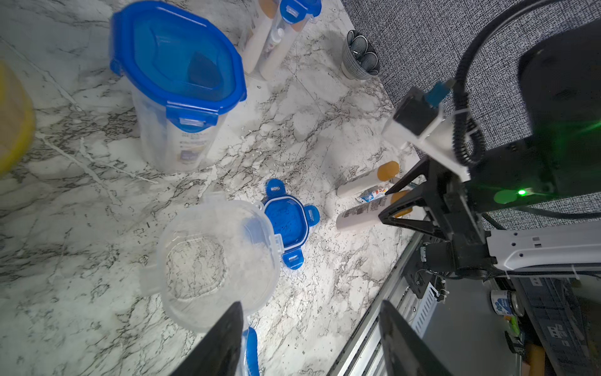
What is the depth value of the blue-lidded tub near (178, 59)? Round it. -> 15 cm
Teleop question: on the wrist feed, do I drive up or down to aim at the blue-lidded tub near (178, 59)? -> up
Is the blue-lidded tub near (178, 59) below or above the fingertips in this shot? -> above
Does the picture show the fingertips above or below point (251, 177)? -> below
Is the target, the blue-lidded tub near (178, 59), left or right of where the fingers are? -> left
